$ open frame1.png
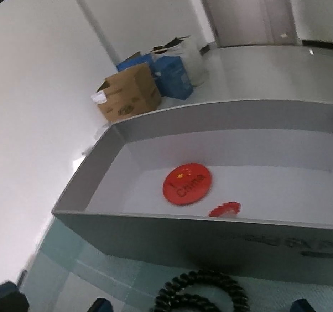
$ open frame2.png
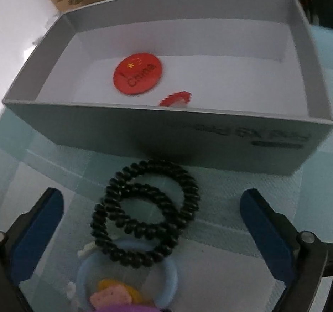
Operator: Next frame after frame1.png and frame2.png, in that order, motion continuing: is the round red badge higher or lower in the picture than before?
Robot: higher
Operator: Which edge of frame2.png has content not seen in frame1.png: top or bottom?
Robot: bottom
